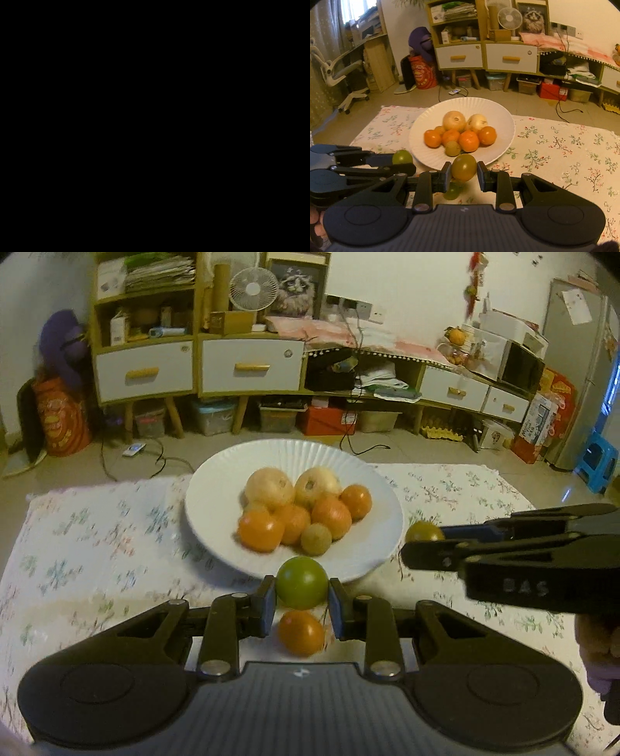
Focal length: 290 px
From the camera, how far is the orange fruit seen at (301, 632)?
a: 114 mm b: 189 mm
b
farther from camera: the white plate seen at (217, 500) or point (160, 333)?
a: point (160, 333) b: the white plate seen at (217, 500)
a
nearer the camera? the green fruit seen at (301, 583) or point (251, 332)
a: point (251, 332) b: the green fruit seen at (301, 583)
b
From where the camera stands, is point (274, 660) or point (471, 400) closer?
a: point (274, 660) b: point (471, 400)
a
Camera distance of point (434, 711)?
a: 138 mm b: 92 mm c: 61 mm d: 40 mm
d
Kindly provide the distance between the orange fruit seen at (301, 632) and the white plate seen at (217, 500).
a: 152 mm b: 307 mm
a
